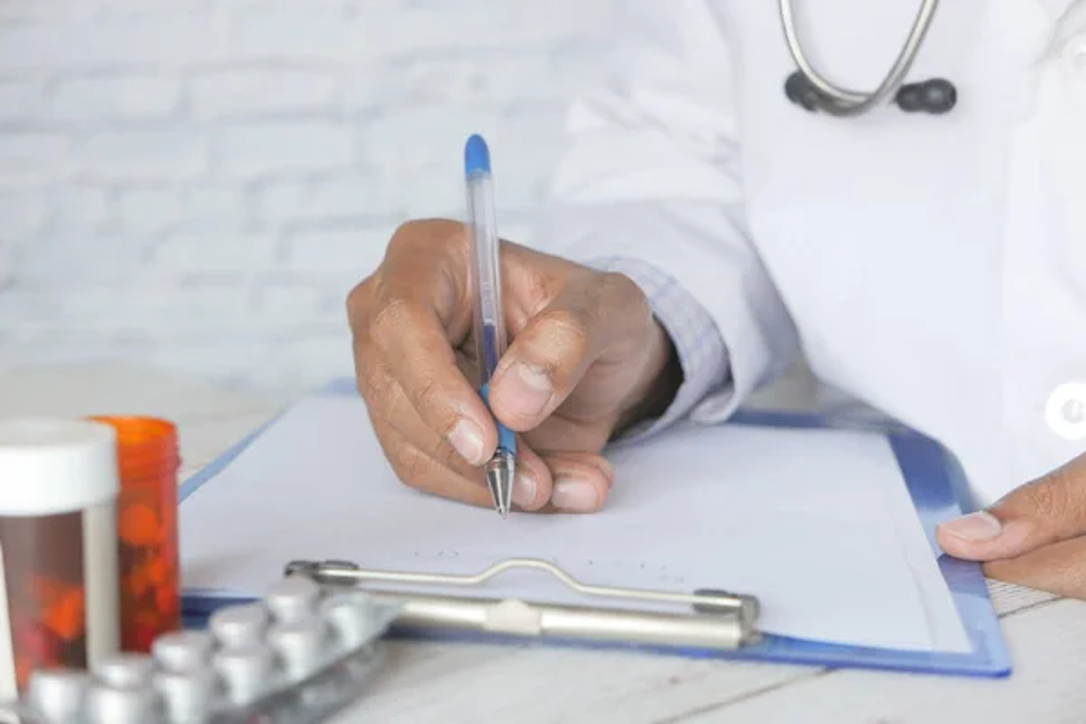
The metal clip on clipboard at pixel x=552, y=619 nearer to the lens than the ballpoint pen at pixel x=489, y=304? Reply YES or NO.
YES.
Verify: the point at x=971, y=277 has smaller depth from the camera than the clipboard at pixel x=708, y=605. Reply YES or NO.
NO.
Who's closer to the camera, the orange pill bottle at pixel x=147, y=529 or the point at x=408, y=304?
That's the orange pill bottle at pixel x=147, y=529.
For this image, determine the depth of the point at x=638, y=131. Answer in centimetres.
Close to 96.4 cm.
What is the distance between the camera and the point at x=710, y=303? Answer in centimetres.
The depth is 87.2 cm.
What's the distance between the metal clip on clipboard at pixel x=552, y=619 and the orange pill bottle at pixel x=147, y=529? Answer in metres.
Estimated: 0.115 m.
